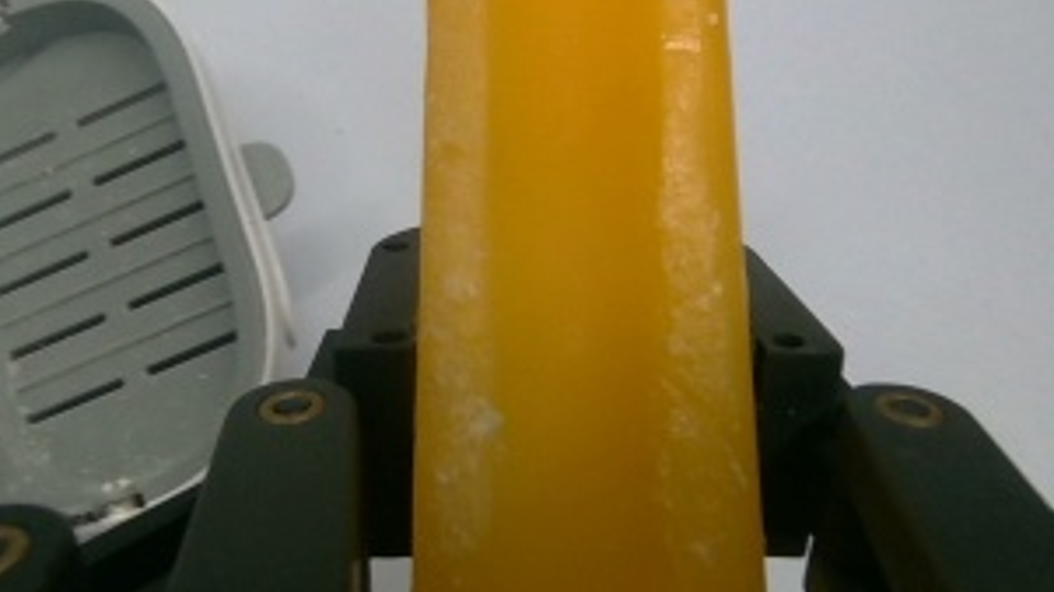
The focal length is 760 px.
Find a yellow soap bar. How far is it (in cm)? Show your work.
Location: (579, 324)
Endpoints: (418, 308), (747, 308)
Apparent size = 747 - 418 = 329 px
True size ≈ 3.3 cm
Depth = focal length * true size / apparent size = 760 * 3.3 / 329 = 7.6 cm
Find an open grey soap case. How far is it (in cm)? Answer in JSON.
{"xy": [29, 246], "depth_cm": 18.1}
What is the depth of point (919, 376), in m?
0.238
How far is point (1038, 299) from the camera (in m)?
0.250
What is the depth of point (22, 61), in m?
0.188
